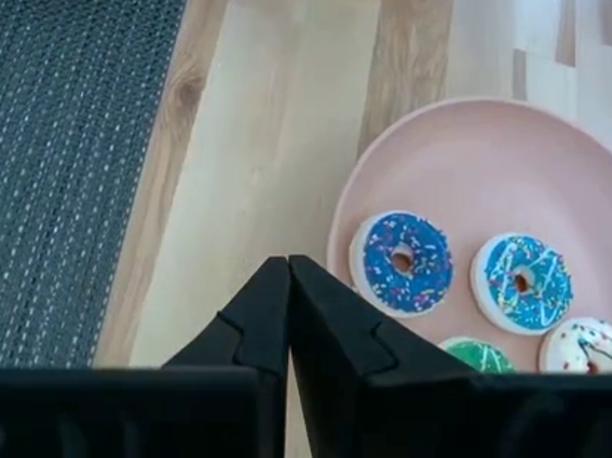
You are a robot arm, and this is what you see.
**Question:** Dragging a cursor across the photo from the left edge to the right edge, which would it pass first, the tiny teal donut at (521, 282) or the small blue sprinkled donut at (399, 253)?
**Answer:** the small blue sprinkled donut

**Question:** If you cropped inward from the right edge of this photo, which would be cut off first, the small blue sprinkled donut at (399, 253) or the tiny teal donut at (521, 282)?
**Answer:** the tiny teal donut

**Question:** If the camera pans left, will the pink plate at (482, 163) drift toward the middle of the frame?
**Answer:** no

